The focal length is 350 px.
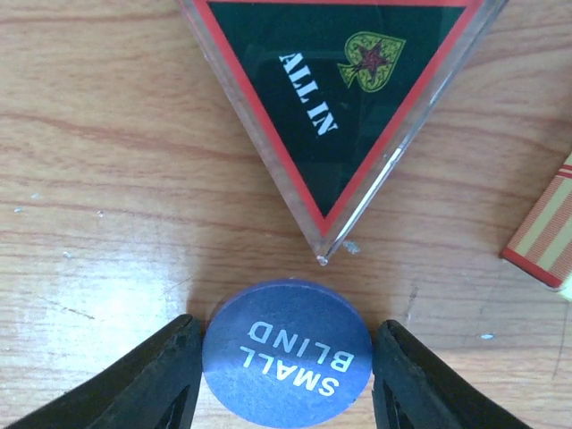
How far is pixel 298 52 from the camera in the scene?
7.3cm

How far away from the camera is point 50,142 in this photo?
83 millimetres

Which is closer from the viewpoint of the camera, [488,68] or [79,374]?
[488,68]

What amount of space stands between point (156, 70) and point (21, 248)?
59 mm

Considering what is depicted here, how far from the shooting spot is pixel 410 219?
0.287 ft

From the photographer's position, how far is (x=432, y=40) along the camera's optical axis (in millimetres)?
73

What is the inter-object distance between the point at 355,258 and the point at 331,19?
5.6cm

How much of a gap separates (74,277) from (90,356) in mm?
25

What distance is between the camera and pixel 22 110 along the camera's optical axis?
8.0cm

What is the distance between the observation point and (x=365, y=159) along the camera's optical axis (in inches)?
3.13

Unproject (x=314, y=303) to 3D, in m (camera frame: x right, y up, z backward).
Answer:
(0.007, -0.023, -0.090)

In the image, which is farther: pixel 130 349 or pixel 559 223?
pixel 130 349

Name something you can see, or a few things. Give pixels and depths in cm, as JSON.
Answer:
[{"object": "red striped card box", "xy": [540, 241], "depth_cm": 8.0}]

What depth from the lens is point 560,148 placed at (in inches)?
3.25

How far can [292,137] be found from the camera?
7.8cm

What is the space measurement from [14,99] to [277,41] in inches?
2.44

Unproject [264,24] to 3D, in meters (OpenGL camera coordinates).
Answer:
(-0.004, 0.039, -0.072)

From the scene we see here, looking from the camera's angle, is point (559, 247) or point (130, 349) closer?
point (559, 247)
